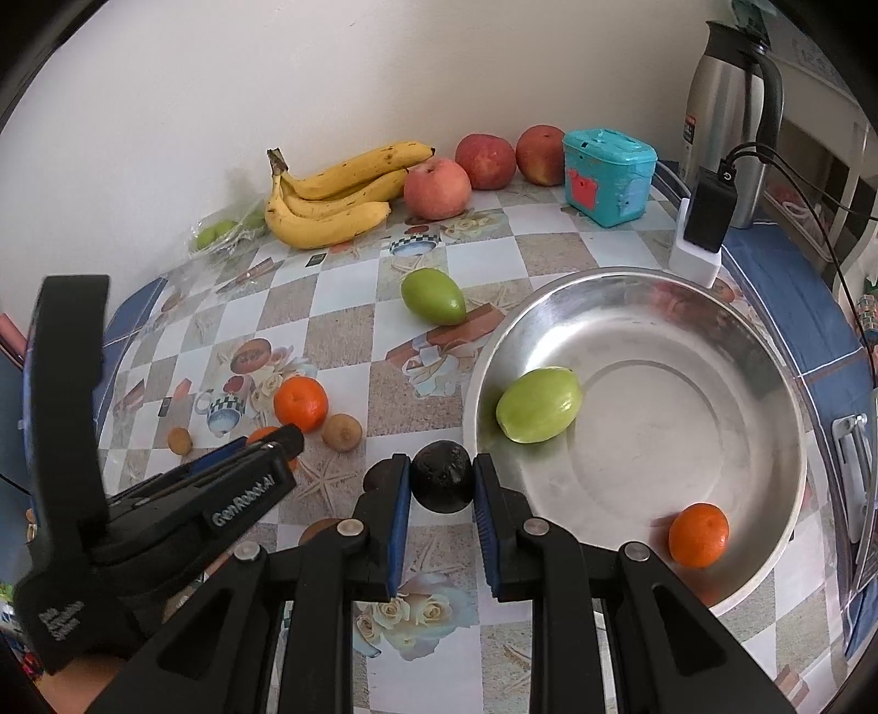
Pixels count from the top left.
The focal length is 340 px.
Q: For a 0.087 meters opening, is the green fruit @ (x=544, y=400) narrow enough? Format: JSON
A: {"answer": true}
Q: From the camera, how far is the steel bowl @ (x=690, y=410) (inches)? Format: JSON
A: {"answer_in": 7.2}
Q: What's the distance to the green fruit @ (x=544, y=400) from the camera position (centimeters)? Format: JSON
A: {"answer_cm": 17.4}
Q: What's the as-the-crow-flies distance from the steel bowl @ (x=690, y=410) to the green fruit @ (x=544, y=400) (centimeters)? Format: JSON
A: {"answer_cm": 11.7}
